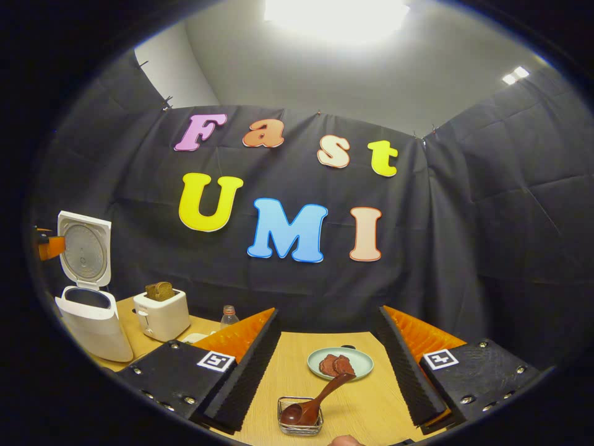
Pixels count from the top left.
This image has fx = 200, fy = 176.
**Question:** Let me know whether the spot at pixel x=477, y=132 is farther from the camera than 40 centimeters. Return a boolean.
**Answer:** true

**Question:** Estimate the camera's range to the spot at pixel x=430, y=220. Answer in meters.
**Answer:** I'd estimate 0.905 meters.

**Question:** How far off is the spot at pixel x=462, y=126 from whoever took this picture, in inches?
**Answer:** It's about 28.5 inches away.

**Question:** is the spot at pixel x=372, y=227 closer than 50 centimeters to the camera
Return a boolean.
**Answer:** false

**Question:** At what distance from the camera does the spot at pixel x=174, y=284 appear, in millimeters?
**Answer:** Depth: 867 millimeters.

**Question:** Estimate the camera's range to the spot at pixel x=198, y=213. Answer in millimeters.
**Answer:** Approximately 920 millimeters.

